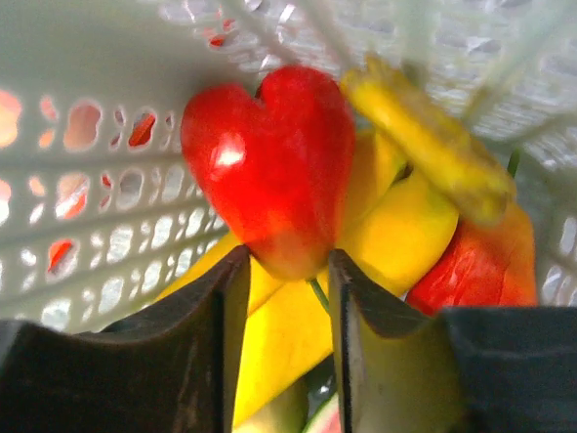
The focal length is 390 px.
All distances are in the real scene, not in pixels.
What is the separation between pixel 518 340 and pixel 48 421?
0.047m

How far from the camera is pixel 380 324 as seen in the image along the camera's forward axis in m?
0.073

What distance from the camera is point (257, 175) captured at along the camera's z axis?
13.6cm

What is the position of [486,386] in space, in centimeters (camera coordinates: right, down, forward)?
(1.8, 1.5, 3.4)

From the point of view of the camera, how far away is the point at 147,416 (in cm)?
6.1

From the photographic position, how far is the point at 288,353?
160 mm

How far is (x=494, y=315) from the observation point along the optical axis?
0.035m

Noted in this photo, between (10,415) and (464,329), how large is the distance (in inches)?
1.64

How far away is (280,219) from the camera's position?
13.6cm

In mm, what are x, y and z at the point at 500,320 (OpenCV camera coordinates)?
(20, 10, 35)

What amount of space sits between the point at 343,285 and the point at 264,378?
0.262 feet

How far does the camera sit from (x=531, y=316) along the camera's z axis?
0.035 metres

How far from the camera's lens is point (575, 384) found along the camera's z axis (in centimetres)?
3.3

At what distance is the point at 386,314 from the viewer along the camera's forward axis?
0.265 feet

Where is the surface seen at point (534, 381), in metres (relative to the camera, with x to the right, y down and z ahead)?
(0.022, 0.015, 0.034)
